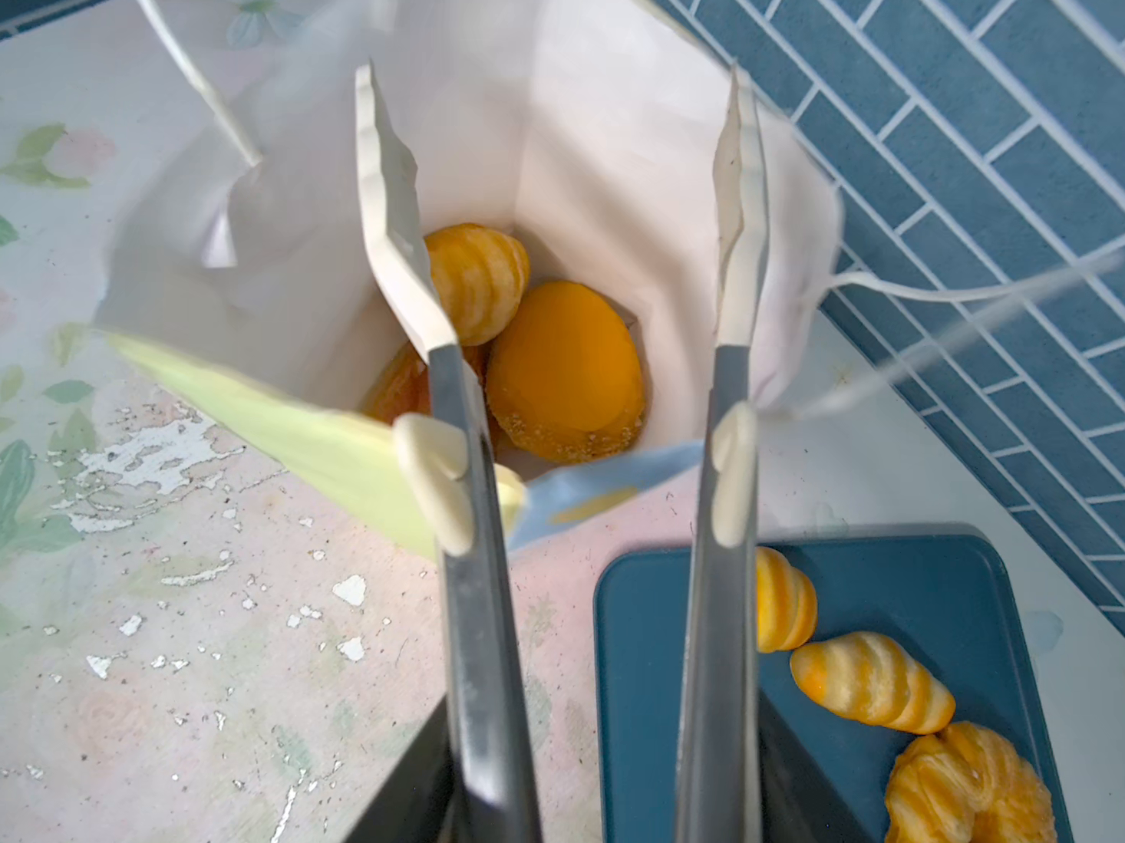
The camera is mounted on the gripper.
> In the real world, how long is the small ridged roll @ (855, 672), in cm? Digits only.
12.8
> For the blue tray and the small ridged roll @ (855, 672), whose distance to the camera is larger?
blue tray
